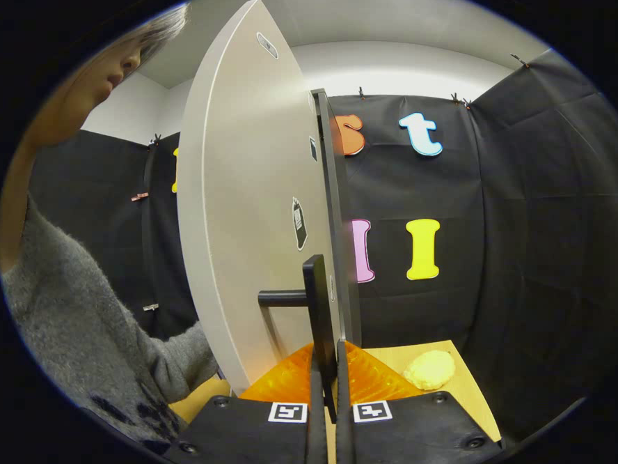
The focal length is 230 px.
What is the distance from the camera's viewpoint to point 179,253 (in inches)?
39.27

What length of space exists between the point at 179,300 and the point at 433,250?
125.9cm

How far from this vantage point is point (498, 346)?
0.57 metres

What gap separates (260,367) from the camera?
88mm

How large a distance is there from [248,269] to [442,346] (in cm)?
83.1

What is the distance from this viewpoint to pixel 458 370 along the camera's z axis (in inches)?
16.08

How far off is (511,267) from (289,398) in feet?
3.19

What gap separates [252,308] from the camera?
0.10m

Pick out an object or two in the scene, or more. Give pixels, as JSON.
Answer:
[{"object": "table", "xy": [472, 403]}]

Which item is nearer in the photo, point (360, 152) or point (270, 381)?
point (270, 381)

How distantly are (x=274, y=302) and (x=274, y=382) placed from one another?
46 millimetres

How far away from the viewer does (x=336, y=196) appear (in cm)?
34.9

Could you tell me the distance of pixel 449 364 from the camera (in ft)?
1.29

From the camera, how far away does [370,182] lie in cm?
82.6

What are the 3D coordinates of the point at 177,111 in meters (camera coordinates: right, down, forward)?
(-0.924, -0.944, 1.125)

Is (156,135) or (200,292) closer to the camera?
(200,292)

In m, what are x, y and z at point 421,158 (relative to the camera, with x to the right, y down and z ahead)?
(0.459, -0.355, 0.802)

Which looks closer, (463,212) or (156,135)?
(463,212)
